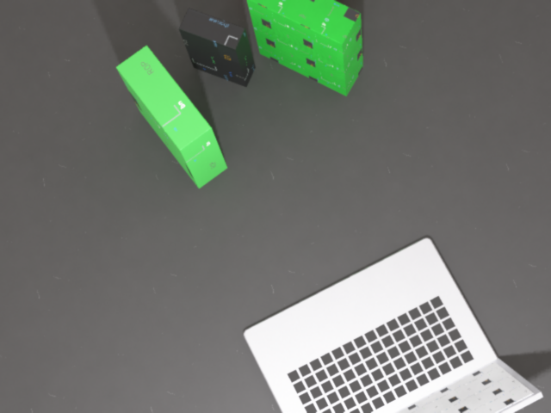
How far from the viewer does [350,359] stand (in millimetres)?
1881

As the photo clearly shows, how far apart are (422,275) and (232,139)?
15.03 inches

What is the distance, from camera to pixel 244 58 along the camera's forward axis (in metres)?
1.956

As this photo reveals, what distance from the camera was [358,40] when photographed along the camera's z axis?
1.900 m

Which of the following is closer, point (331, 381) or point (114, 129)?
point (331, 381)

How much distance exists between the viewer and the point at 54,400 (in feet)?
6.287

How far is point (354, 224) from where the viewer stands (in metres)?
1.954

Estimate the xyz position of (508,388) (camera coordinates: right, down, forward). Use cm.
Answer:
(32.7, 25.6, 173.0)

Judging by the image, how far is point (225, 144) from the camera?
201.0 centimetres

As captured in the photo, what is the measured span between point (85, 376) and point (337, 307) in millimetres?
407

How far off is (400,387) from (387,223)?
0.263m

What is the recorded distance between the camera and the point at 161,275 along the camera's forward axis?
1958 millimetres

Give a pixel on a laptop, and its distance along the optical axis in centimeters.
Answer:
[386, 346], 188.2 centimeters

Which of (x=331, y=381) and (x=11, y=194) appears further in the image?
(x=11, y=194)

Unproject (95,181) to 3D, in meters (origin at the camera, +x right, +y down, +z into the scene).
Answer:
(-0.293, -0.041, 2.012)

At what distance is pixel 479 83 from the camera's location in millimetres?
2002

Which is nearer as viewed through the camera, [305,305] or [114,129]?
[305,305]

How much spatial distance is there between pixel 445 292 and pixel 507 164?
23.5 centimetres
